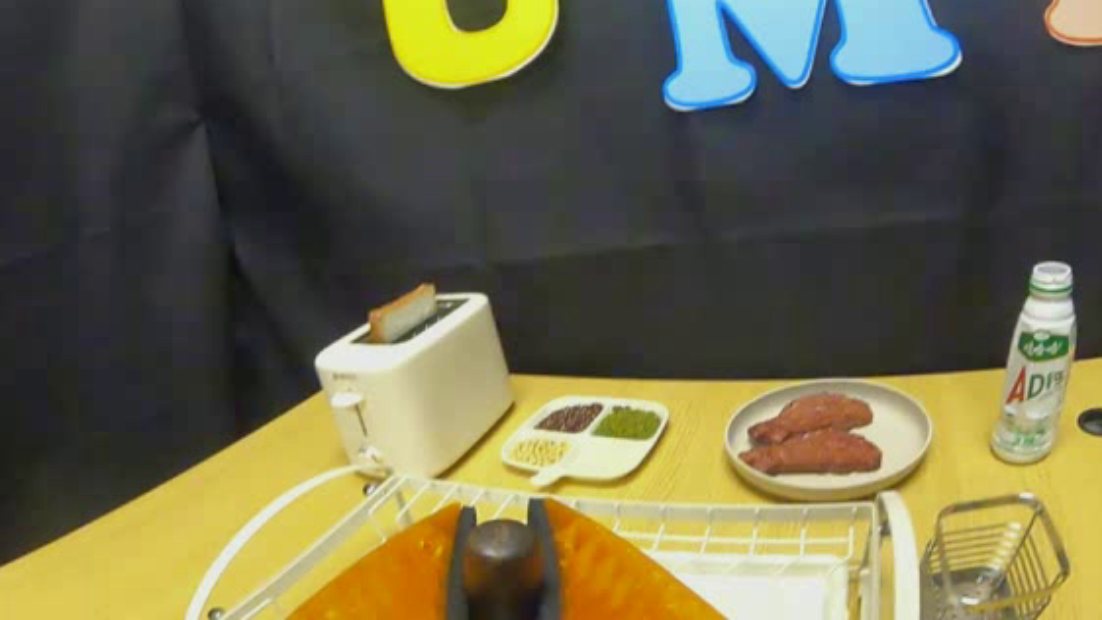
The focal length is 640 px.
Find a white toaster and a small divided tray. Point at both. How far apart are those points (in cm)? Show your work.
White toaster: pixel (420, 391), depth: about 59.8 cm
Small divided tray: pixel (559, 450), depth: about 62.6 cm
Difference across the image: about 15.7 cm
Depth difference = 62.6 - 59.8 = 2.8 cm
Straight-line distance = sqrt(difference across the image^2 + depth difference^2) = sqrt(15.7^2 + 2.8^2) = 15.9 cm
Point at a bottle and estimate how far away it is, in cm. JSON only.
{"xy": [1048, 318], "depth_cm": 36.5}
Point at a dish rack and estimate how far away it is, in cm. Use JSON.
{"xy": [795, 564], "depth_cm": 37.5}
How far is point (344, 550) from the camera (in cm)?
48.6
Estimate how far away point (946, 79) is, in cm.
56.5
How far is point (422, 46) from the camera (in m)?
0.871
